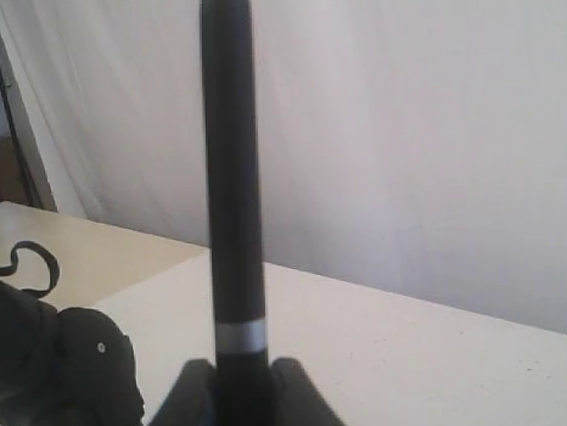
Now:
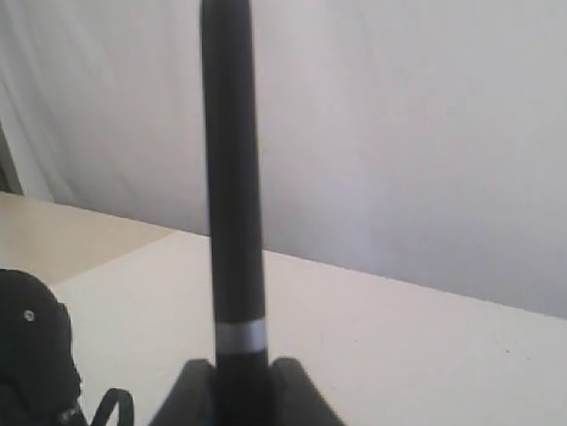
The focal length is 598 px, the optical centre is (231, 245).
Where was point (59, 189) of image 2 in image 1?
[91, 206]
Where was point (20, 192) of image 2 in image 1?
[54, 209]
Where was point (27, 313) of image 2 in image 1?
[99, 345]
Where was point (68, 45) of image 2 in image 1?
[102, 69]
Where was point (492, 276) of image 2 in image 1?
[513, 298]
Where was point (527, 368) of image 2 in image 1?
[546, 389]
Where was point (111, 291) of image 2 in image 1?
[147, 308]
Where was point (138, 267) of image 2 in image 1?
[171, 284]
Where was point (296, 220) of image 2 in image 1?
[323, 240]
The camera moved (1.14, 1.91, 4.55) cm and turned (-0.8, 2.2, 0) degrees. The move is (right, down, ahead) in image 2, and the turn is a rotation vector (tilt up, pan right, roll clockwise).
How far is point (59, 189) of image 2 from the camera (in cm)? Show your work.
Match in image 1: (91, 206)
Lens distortion: small
Corrected for the turn = (91, 206) rotated by (0.8, -2.2, 0) degrees = (66, 197)
Disparity in y = 197 - 189 = 8 px, too small to triangulate
Estimated depth ≈ 195.5 cm
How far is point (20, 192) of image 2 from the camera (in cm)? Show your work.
Match in image 1: (54, 209)
Lens distortion: small
Corrected for the turn = (54, 209) rotated by (0.8, -2.2, 0) degrees = (29, 200)
Disparity in x = 29 - 20 = 9 px, too small to triangulate
Estimated depth ≈ 221.7 cm
